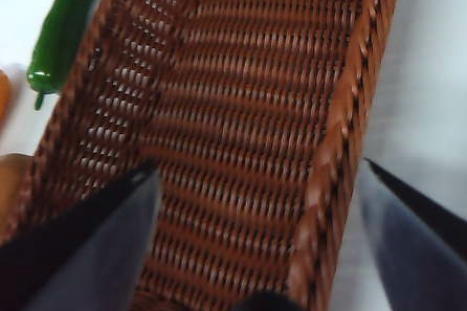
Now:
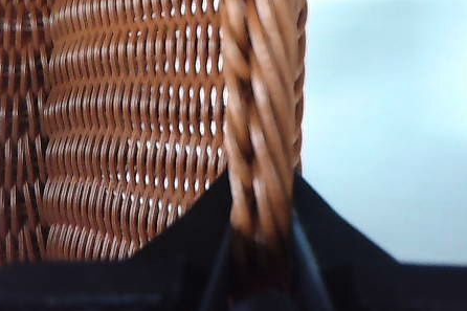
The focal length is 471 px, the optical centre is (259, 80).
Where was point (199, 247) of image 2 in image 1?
on the gripper
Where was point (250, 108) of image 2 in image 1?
moved
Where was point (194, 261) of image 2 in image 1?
on the gripper
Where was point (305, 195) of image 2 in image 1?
on the gripper
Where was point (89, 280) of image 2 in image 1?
on the gripper
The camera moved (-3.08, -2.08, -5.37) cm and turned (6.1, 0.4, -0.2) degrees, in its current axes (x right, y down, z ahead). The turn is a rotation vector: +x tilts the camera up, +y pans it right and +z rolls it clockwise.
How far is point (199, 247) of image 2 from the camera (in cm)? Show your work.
Match in image 1: it moves with the camera, so can't triangulate
Depth ≈ 8.4 cm
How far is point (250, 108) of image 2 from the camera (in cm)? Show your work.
Match in image 1: it moved, so can't triangulate
Depth ≈ 9.9 cm
